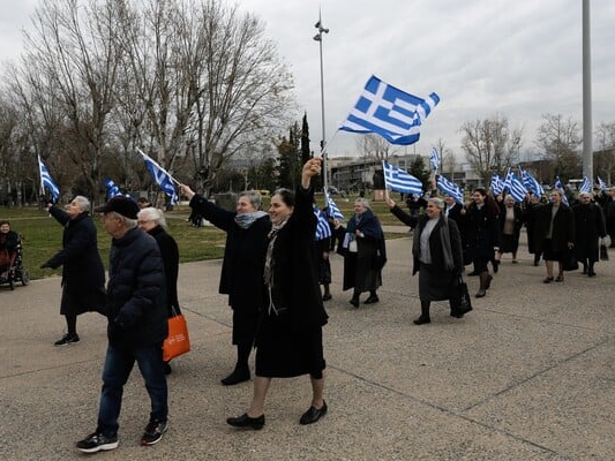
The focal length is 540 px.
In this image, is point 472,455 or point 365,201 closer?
point 472,455

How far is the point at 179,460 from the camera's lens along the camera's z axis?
3.44 meters

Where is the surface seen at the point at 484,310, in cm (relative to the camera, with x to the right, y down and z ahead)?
(246, 112, 751)

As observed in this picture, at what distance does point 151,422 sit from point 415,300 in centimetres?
541

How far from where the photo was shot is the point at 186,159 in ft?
110

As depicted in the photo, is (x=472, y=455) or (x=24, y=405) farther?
(x=24, y=405)

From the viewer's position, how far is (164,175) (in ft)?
23.5

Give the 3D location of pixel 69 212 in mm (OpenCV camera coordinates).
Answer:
(-2683, -202, 6060)

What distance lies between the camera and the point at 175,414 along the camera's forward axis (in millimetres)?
4178

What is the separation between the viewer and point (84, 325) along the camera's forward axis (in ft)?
23.6

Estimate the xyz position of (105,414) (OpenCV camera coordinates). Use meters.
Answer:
(-1.34, 1.22, 3.56)

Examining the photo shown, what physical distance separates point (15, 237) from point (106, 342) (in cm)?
542

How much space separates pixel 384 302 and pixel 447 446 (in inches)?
186

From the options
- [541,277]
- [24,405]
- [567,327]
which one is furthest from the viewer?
[541,277]

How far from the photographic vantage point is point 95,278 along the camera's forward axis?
20.3 ft

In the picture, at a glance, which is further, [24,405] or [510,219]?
[510,219]

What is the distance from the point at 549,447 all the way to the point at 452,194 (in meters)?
7.60

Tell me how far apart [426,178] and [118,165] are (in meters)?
38.6

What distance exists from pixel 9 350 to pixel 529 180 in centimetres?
1620

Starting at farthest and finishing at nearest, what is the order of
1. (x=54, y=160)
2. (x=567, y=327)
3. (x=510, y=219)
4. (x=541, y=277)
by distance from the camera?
(x=54, y=160) → (x=510, y=219) → (x=541, y=277) → (x=567, y=327)

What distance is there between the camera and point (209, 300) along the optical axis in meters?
8.70

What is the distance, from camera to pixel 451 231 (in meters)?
6.90

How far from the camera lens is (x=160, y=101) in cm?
3028
